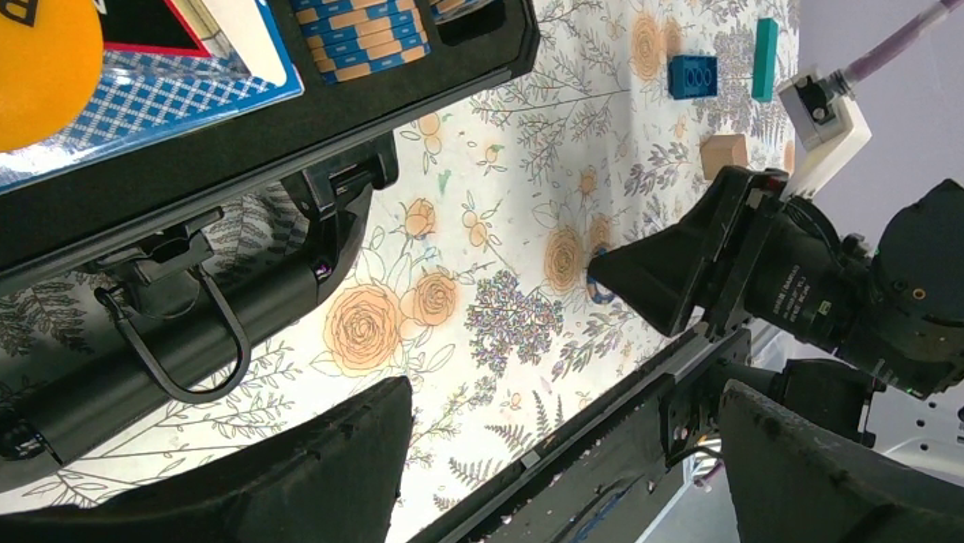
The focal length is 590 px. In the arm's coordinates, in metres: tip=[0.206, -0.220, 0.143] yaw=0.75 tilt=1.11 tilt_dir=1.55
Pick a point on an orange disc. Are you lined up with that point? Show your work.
Orange disc: pixel (45, 44)
Where the gripper would land, going straight down: (282, 329)
Gap right in the image ≈ -0.080 m
Gap up in the image ≈ 0.074 m
Image right, in the arm's axes = (cos(yaw), sin(yaw)) = (cos(0.75), sin(0.75)) = (0.732, 0.682)
Image up, in the arm's axes = (-sin(yaw), cos(yaw)) = (-0.682, 0.732)
Move = gap right × image right + gap up × image up = -0.080 × (0.732, 0.682) + 0.074 × (-0.682, 0.732) = (-0.109, 0.000) m
Target = tip + move = (0.206, -0.220) + (-0.109, 0.000) = (0.097, -0.220) m
Distance to move = √((-0.109)² + 0.000²) = 0.109 m
Lined up (within 0.02 m)? 0.109 ≥ 0.02, so no
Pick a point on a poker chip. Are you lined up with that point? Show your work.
Poker chip: pixel (415, 52)
Where the gripper would land, going straight down: (282, 329)
Gap right in the image ≈ 0.009 m
Gap up in the image ≈ 0.092 m
Image right, in the arm's axes = (cos(yaw), sin(yaw)) = (cos(0.75), sin(0.75)) = (0.732, 0.682)
Image up, in the arm's axes = (-sin(yaw), cos(yaw)) = (-0.682, 0.732)
Move = gap right × image right + gap up × image up = 0.009 × (0.732, 0.682) + 0.092 × (-0.682, 0.732) = (-0.056, 0.073) m
Target = tip + move = (0.206, -0.220) + (-0.056, 0.073) = (0.150, -0.147) m
Distance to move = √((-0.056)² + 0.073²) = 0.092 m
Lined up (within 0.02 m)? 0.092 ≥ 0.02, so no
